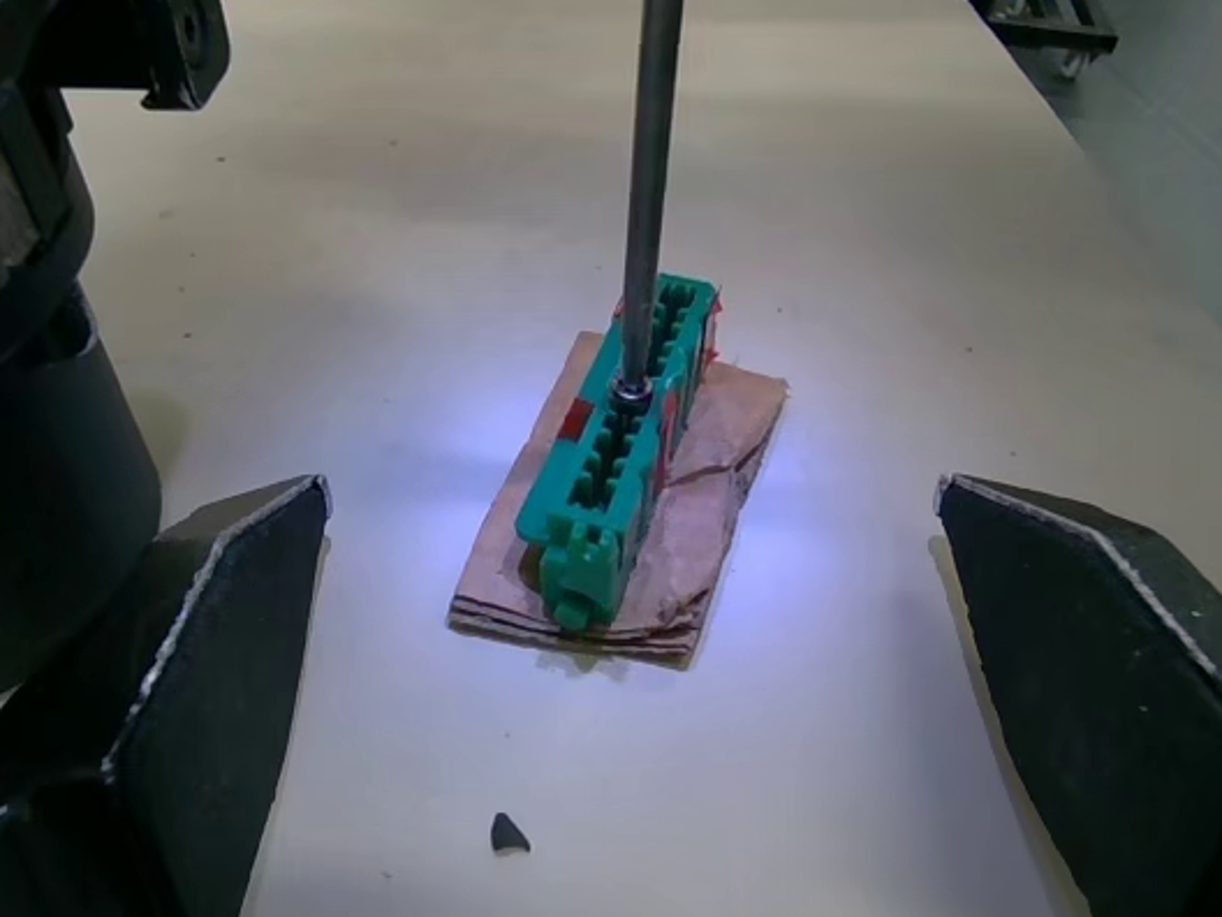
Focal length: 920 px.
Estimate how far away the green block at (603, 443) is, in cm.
11.0
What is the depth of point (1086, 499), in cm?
12.0
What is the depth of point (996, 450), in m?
0.126
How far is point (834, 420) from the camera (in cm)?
13.0
